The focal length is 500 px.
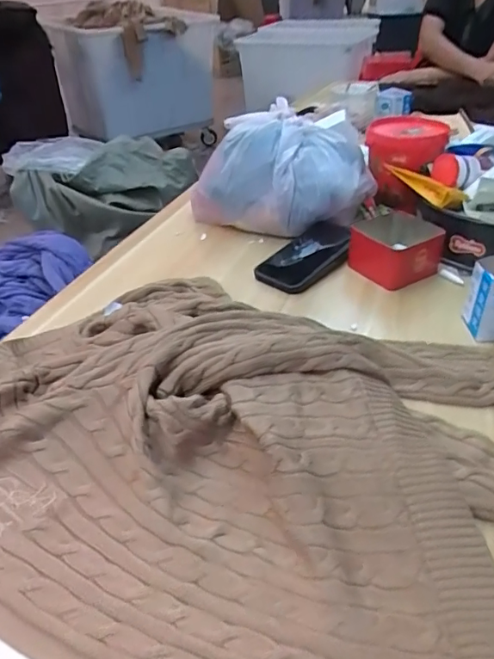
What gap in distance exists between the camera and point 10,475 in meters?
0.426

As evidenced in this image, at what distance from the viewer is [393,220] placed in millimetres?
734

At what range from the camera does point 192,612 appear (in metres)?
0.337

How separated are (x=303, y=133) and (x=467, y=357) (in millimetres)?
457

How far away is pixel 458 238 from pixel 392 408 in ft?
1.117

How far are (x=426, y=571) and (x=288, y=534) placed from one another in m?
0.098

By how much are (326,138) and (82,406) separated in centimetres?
58.6

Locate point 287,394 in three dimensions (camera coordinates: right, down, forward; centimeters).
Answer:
(3.6, 5.8, 45.2)

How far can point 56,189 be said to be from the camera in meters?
1.711

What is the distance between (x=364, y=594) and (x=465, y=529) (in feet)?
0.303

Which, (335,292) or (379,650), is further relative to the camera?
(335,292)

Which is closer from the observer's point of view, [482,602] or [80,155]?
[482,602]

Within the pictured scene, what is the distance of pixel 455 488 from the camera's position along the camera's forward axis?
15.57 inches

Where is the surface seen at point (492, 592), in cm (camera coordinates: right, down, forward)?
(16.7, 17.8, 34.1)

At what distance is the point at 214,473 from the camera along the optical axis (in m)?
0.438

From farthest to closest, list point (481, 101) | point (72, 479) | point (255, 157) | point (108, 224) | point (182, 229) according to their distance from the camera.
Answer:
point (108, 224)
point (481, 101)
point (182, 229)
point (255, 157)
point (72, 479)

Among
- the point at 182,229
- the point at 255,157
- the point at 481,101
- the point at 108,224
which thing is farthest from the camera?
the point at 108,224

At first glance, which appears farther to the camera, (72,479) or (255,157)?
(255,157)

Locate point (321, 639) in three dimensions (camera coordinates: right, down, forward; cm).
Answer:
(4.8, 19.8, 32.1)

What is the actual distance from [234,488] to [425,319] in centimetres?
33.0

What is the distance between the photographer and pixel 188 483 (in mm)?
427

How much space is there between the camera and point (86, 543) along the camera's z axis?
38.2cm

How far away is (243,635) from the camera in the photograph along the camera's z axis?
0.324m
